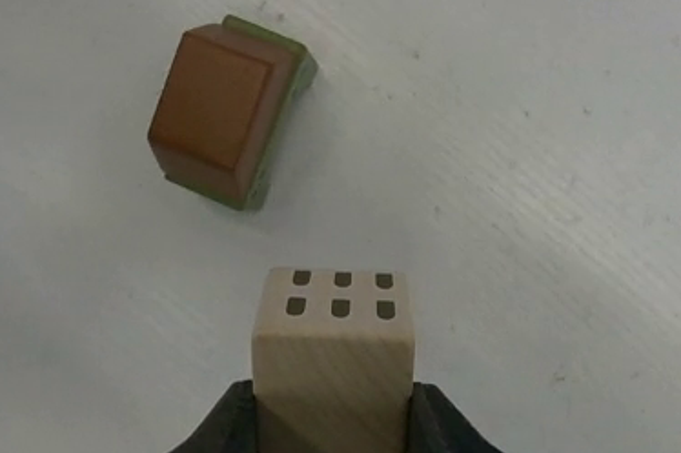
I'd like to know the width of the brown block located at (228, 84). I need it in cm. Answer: 3.6 centimetres
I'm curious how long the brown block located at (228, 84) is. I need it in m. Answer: 0.053 metres
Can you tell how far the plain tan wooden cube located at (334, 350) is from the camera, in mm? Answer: 130 millimetres
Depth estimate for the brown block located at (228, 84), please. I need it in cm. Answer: 21.6 centimetres
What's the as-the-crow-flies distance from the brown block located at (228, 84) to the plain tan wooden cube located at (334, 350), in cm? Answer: 11.8 centimetres
